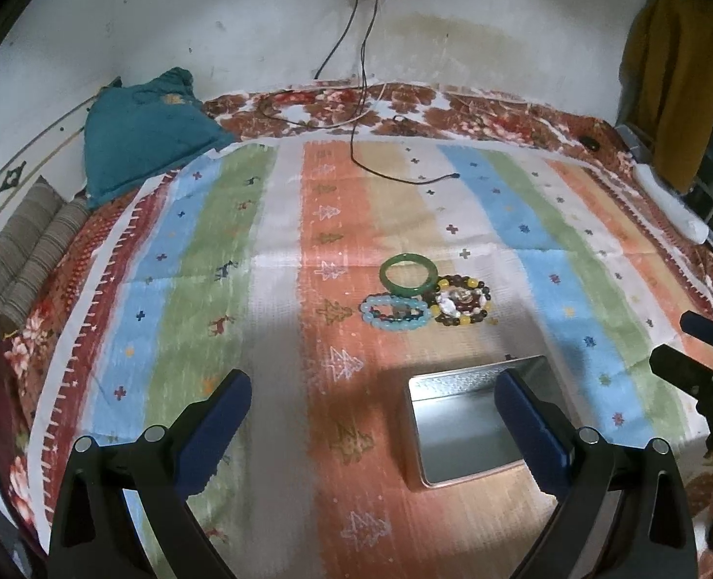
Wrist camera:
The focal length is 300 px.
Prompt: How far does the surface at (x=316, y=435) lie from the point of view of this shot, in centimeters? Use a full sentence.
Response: The camera sees the surface at (x=316, y=435) at a depth of 24.3 cm.

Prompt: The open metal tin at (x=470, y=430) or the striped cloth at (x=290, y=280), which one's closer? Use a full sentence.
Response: Comparing how far the striped cloth at (x=290, y=280) and the open metal tin at (x=470, y=430) are from the camera, the nearer is the open metal tin.

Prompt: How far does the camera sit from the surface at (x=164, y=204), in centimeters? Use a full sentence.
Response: Measured from the camera, the surface at (x=164, y=204) is 48.7 cm away.

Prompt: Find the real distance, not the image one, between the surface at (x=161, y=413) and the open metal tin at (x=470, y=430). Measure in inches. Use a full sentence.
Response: The distance separating the surface at (x=161, y=413) and the open metal tin at (x=470, y=430) is roughly 12.4 in.

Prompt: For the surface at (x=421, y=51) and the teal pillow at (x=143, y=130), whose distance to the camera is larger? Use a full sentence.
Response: As for the surface at (x=421, y=51) and the teal pillow at (x=143, y=130), the farther away is the surface at (x=421, y=51).

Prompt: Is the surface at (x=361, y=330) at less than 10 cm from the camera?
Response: no

